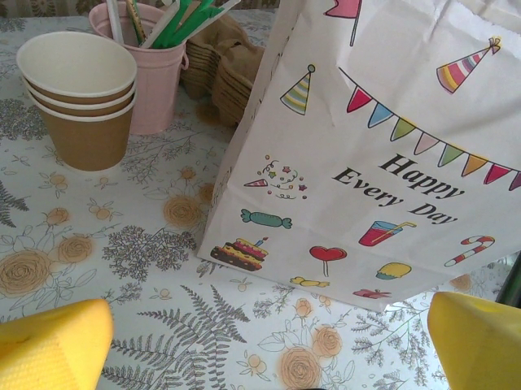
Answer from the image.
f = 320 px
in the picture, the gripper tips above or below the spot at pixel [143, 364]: above
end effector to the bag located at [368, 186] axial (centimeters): 11.1
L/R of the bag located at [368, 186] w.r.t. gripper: right
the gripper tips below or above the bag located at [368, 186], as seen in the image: below
